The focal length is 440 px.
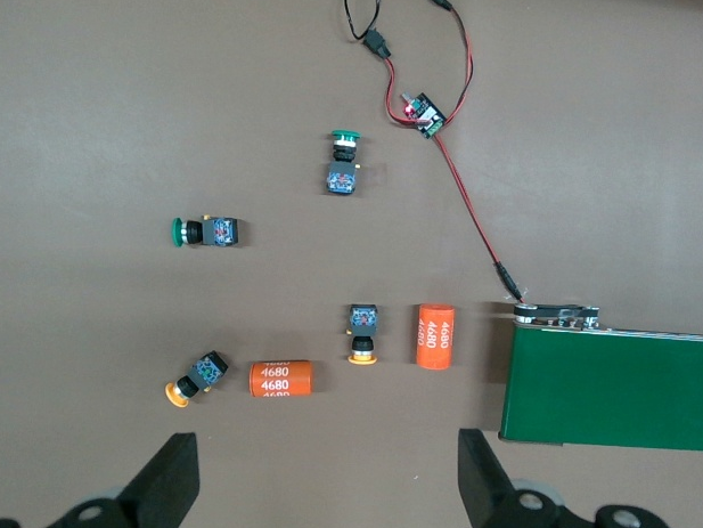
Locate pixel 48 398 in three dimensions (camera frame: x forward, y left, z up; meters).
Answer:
(0.619, 0.426, -0.189)

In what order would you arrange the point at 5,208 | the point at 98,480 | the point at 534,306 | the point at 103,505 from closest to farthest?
the point at 103,505 < the point at 534,306 < the point at 5,208 < the point at 98,480

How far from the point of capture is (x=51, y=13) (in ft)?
1.841

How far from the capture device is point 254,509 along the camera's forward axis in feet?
2.111

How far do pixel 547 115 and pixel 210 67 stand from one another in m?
0.444

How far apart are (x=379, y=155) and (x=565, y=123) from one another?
0.251 m

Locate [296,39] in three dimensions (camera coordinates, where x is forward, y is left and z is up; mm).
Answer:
(567, 70, 286)

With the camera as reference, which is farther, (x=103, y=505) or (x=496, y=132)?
(x=496, y=132)

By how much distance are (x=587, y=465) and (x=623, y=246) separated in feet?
1.075

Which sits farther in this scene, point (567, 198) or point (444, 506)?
point (444, 506)

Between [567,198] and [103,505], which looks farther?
[567,198]

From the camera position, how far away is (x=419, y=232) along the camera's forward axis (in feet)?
1.964

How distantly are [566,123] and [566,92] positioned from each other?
0.039 meters

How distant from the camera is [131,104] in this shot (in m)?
0.575

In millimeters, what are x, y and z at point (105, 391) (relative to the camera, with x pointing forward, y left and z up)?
(619, 347, -180)

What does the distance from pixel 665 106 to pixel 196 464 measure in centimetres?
69.6

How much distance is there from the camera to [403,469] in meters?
0.639

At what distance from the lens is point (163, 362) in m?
0.616

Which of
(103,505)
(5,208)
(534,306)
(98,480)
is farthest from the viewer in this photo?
(98,480)

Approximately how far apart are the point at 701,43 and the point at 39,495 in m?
1.101

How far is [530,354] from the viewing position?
55.1cm

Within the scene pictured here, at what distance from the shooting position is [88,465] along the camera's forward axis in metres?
0.631

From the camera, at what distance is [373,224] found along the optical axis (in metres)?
0.597
